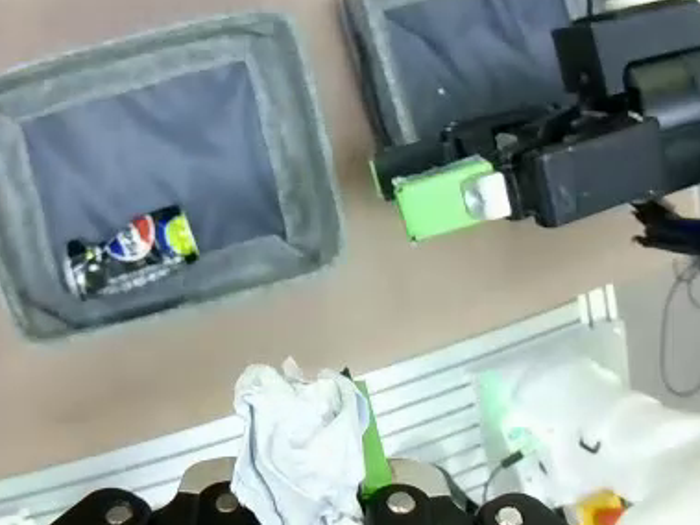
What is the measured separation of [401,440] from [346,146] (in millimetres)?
401

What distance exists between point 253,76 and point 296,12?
0.246 ft

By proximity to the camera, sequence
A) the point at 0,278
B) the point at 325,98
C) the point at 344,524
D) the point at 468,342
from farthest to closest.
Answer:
the point at 468,342 > the point at 325,98 > the point at 0,278 > the point at 344,524

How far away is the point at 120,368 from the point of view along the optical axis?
58.4 centimetres

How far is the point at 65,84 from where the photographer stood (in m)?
0.528

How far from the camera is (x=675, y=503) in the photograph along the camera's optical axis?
1.697 ft

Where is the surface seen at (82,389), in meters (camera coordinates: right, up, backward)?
(-0.245, -0.118, -0.577)

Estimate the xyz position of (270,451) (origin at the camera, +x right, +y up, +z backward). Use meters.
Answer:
(-0.013, -0.031, -0.107)

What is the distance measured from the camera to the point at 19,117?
1.711 ft

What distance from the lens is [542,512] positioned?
0.109 metres

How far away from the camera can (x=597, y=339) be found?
2.861 ft

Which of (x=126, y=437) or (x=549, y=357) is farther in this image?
(x=549, y=357)

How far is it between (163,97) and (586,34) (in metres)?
0.393

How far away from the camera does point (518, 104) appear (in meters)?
0.645

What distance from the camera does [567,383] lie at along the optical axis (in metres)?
0.799

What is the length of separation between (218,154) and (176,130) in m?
0.043

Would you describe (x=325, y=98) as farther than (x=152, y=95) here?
Yes

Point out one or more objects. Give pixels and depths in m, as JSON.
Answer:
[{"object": "crumpled white paper wad", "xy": [301, 440], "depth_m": 0.109}]
